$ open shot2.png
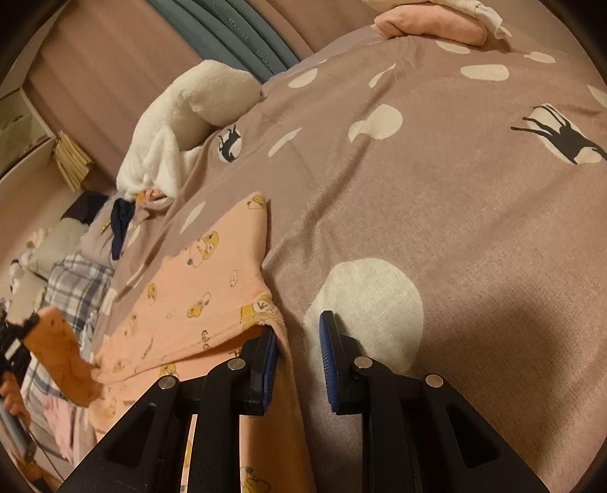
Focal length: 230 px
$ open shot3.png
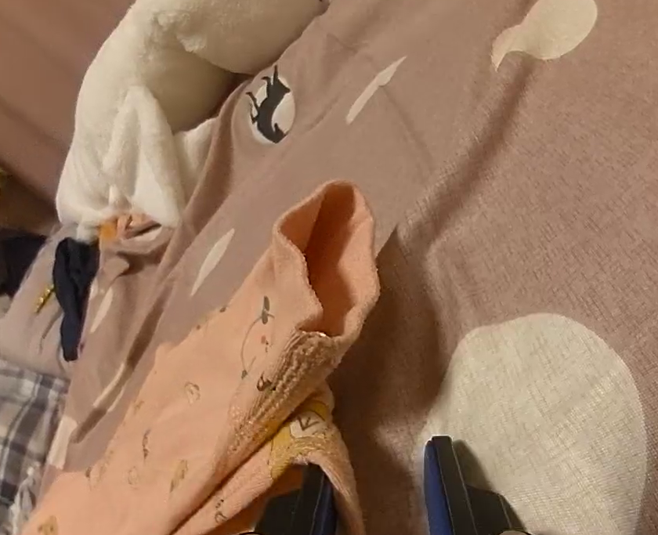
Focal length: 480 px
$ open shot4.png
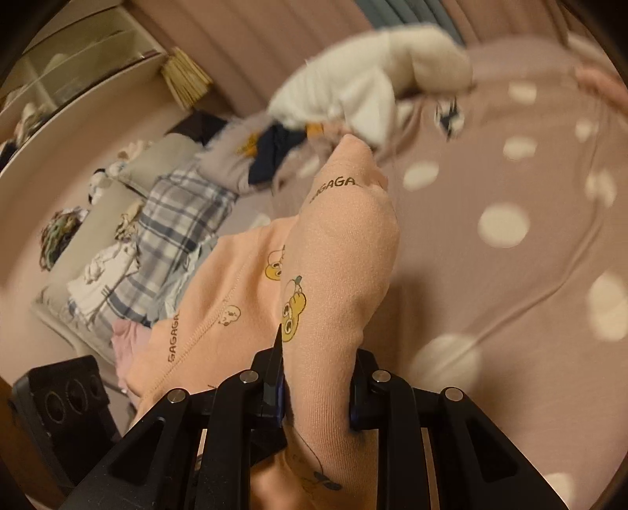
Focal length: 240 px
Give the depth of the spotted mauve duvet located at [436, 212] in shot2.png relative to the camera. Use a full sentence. The camera sees the spotted mauve duvet located at [436, 212] in shot2.png at a depth of 10.0 cm.
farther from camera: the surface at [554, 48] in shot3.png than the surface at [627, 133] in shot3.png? yes
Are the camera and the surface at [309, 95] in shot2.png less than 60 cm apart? yes
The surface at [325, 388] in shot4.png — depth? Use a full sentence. Measured from the camera, the surface at [325, 388] in shot4.png is 7.0 cm away.
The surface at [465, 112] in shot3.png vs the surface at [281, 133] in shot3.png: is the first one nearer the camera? yes
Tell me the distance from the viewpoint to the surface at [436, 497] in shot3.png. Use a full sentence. The camera is separated from the surface at [436, 497] in shot3.png by 8.1 cm.
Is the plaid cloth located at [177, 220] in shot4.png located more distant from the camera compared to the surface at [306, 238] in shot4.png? yes
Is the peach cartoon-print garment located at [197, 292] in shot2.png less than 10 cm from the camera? no
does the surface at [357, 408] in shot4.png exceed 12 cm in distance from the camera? no
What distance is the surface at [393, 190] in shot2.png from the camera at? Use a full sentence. The camera depth at the surface at [393, 190] in shot2.png is 12.5 cm.
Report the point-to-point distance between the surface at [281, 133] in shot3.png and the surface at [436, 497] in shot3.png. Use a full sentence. As the crow flies, the surface at [281, 133] in shot3.png to the surface at [436, 497] in shot3.png is 41.1 cm.
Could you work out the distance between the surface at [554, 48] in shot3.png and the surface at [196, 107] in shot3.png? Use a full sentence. distance from the surface at [554, 48] in shot3.png to the surface at [196, 107] in shot3.png is roughly 44.4 cm
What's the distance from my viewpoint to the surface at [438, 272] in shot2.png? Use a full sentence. From the lens, the surface at [438, 272] in shot2.png is about 8.4 cm away.
